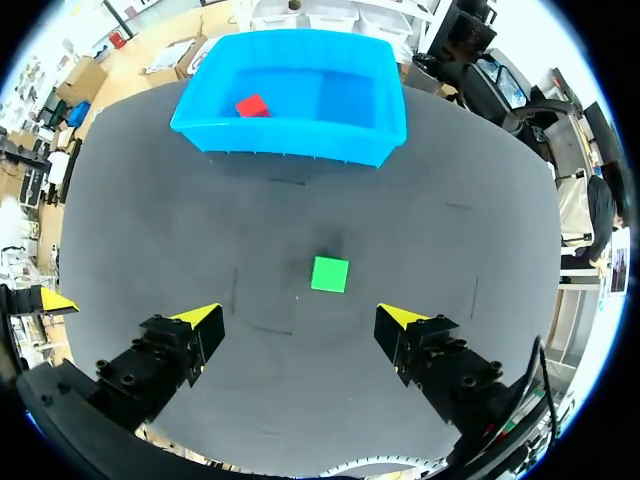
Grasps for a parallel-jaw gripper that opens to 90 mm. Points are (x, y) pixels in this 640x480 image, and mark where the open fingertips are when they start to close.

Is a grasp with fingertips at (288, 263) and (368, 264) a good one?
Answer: Yes

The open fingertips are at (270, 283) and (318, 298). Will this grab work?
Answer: No

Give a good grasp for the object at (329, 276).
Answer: [[302, 268], [354, 276]]

